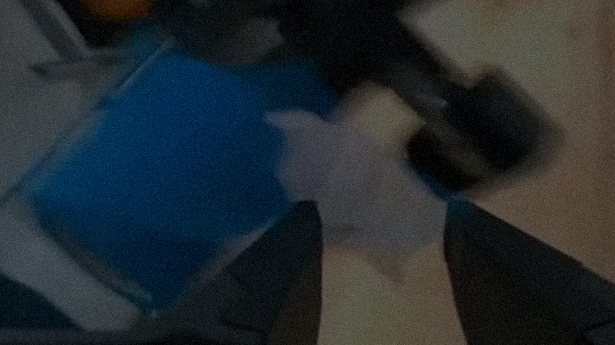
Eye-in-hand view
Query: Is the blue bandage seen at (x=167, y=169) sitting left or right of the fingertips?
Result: left
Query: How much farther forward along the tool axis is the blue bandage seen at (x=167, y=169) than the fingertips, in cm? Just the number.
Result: 3.7
